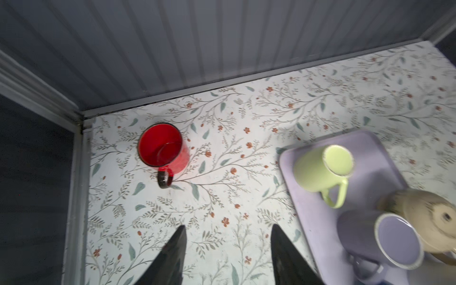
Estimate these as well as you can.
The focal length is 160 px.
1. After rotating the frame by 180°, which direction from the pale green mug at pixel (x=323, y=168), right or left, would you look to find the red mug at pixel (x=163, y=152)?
right
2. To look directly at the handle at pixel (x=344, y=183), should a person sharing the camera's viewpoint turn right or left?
right
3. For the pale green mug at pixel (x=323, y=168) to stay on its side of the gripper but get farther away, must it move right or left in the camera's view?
right
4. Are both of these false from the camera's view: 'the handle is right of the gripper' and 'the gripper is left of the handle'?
no
